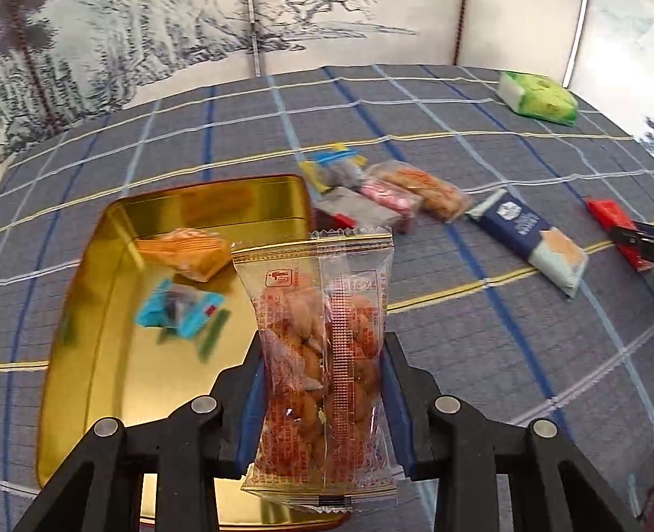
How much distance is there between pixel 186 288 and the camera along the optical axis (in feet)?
0.714

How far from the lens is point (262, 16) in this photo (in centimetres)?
55.1

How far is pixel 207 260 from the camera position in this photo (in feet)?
0.775

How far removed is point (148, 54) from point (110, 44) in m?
0.093

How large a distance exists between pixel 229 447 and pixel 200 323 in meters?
0.157

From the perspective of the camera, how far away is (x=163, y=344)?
8.52 inches

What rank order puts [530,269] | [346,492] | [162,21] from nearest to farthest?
[346,492] → [530,269] → [162,21]

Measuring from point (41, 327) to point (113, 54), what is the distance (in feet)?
1.929

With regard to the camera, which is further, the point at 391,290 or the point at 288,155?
the point at 288,155

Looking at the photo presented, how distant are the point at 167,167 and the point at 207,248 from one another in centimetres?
19.0

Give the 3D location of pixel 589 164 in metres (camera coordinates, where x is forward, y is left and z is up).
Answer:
(0.376, -0.398, 0.149)

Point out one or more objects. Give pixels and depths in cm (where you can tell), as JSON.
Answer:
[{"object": "clear peanut packet", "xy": [321, 365]}, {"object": "gold tin", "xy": [111, 267], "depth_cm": 24.2}]

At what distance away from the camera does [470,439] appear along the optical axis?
0.063m

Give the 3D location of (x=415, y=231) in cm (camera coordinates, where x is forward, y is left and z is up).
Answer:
(28.4, -7.7, 3.0)

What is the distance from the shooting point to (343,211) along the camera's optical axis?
0.262 m

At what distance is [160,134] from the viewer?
16.39 inches

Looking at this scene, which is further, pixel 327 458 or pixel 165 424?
pixel 327 458

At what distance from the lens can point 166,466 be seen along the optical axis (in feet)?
0.179
